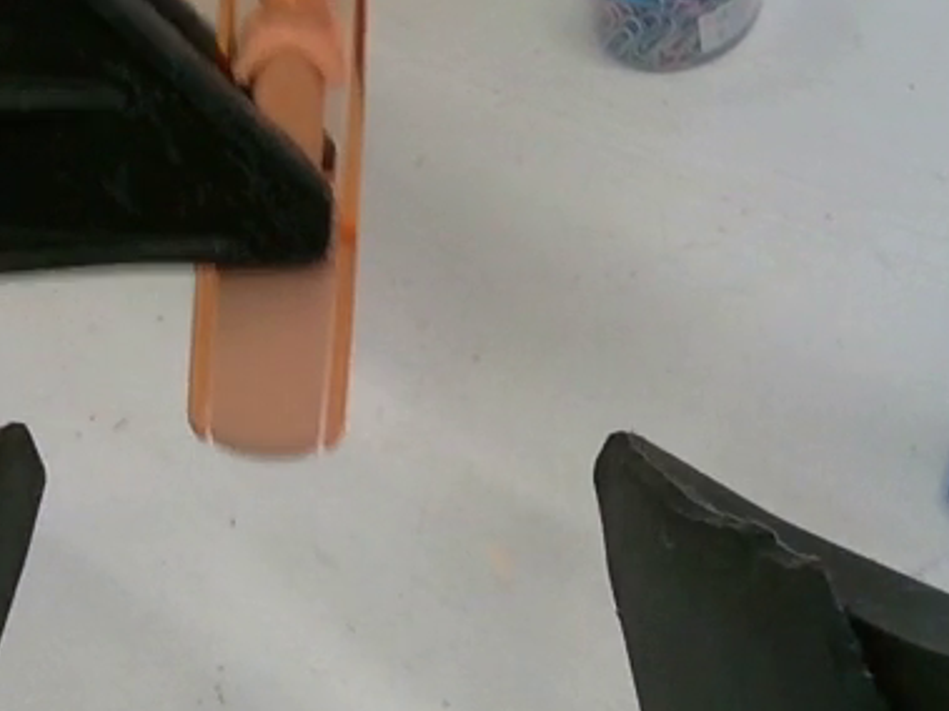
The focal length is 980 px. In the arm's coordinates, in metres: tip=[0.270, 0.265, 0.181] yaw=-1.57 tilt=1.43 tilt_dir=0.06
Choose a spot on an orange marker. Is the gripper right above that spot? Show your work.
Orange marker: at (269, 369)
Where the gripper would land: (538, 672)
Offset right in the picture ≈ -0.006 m
Offset up in the picture ≈ 0.014 m
Picture right, in the arm's axes = (cos(yaw), sin(yaw)) = (cos(-1.57), sin(-1.57)) = (0.001, -1.000)
Picture up, in the arm's axes = (-sin(yaw), cos(yaw)) = (1.000, 0.001)
Move = offset right · picture right + offset up · picture up = -0.006 · (0.001, -1.000) + 0.014 · (1.000, 0.001) = (0.014, 0.006) m
New position = tip + move = (0.270, 0.265) + (0.014, 0.006) = (0.284, 0.271) m
Distance to move = √(0.014² + 0.006²) = 0.015 m
Lined up (within 0.02 m)? 0.015 < 0.02, so yes
